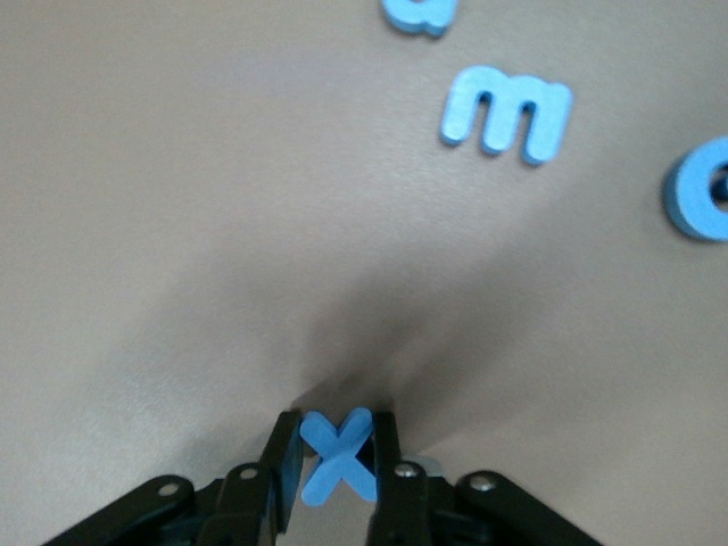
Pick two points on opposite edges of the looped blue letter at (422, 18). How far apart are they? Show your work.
Actual size ≈ 2.0 cm
Edge pixels: (388, 18), (453, 18)
Size in the image = 453 - 388 = 65 px
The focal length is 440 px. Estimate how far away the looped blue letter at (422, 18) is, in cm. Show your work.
Depth = focal length * actual size / size in the image = 440 * 2.0 / 65 = 13.5 cm
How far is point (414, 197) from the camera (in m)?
0.147
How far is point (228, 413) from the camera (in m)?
0.158
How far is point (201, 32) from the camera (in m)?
0.147
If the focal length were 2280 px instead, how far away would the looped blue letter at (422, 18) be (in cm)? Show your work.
Depth = focal length * actual size / size in the image = 2280 * 2.0 / 65 = 70.2 cm
